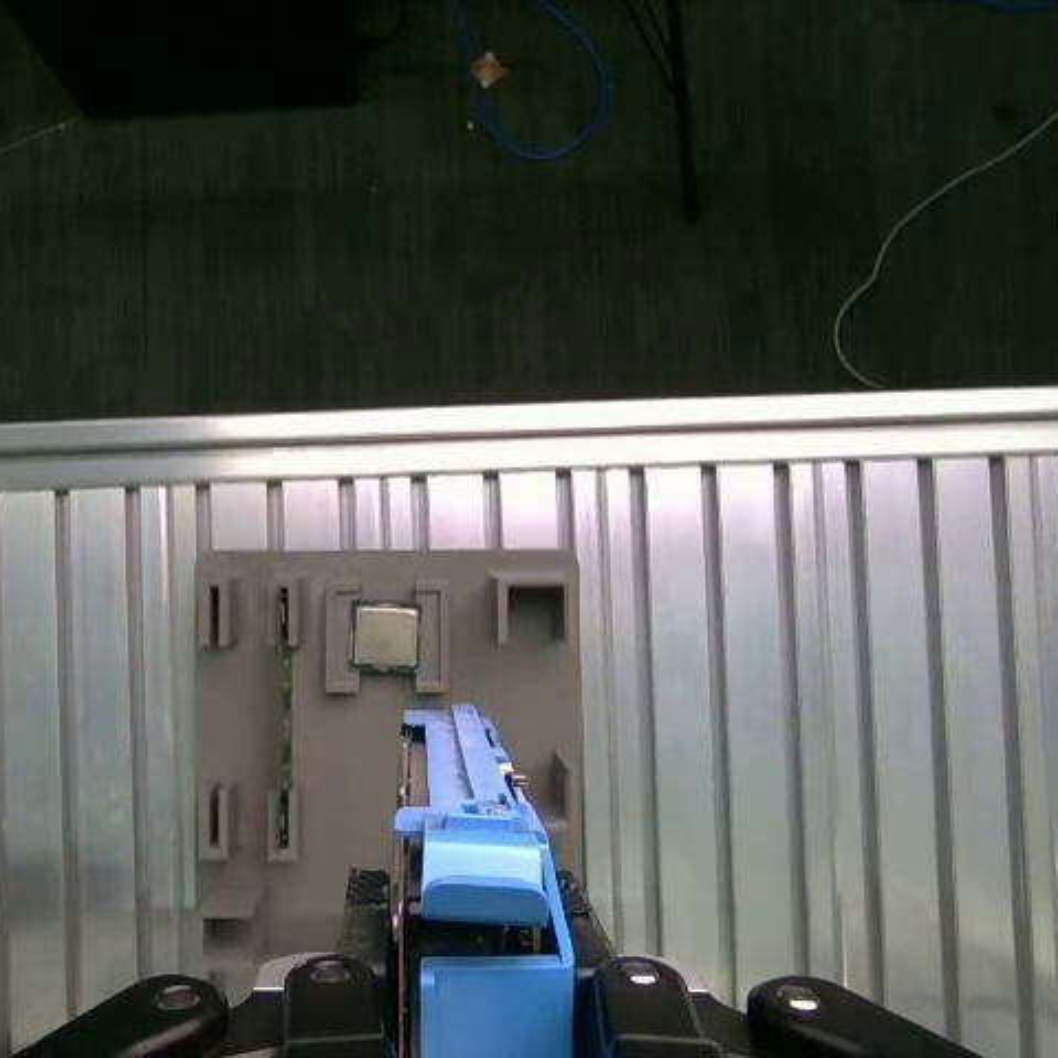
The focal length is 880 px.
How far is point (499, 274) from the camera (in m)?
1.307
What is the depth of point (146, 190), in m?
1.316
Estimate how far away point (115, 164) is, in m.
1.318
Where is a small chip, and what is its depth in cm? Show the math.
Pixel: (382, 627)
Edges: (351, 637), (417, 637)
Apparent size = 417 − 351 = 66 px
Physical size ≈ 3.5 cm
Distance = focal length × physical size / apparent size = 880 × 3.5 / 66 = 46.7 cm
